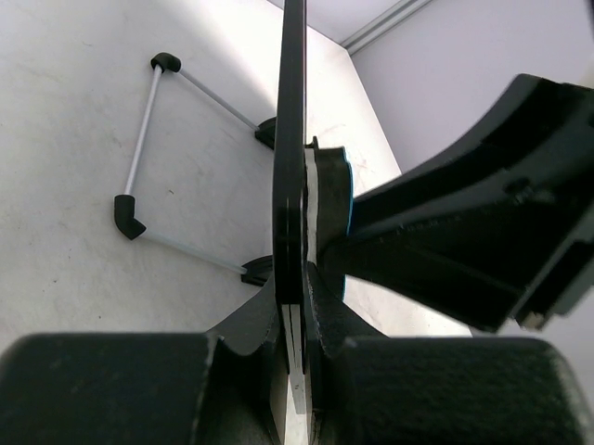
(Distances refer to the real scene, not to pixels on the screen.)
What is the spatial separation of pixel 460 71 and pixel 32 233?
0.777 m

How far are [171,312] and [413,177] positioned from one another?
0.154 meters

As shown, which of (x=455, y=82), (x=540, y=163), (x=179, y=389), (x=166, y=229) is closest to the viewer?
(x=179, y=389)

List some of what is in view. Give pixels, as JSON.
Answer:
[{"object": "wire stand", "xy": [139, 148]}]

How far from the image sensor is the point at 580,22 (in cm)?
61.8

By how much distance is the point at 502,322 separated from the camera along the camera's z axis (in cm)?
15.8

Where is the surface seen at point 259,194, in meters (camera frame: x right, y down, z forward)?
(-0.035, -0.030, 0.323)

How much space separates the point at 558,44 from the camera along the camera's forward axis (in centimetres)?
63.8

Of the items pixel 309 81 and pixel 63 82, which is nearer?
pixel 63 82

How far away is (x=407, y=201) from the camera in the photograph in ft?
0.598

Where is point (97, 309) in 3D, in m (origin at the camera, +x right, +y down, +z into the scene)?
(-0.100, 0.040, 0.179)

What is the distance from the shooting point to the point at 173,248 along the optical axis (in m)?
0.228

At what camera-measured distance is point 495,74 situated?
692 mm

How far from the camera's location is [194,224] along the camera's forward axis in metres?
0.249

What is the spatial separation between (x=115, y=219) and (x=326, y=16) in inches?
24.51

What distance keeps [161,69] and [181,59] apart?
34mm

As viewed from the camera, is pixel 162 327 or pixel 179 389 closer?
pixel 179 389

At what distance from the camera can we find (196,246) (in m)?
0.243
